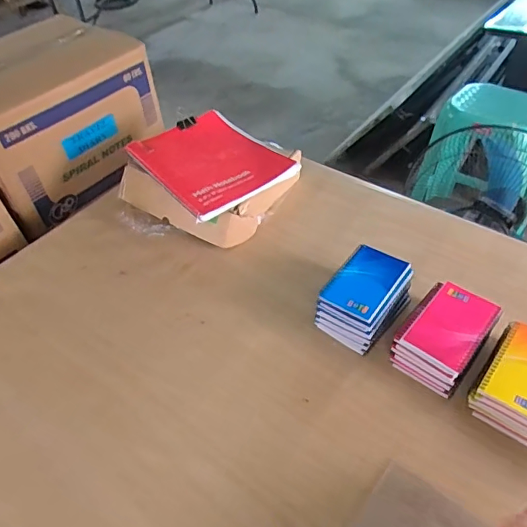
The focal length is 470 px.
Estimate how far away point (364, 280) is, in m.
0.683
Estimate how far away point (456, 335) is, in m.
0.626
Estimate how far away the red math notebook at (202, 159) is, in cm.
88.3
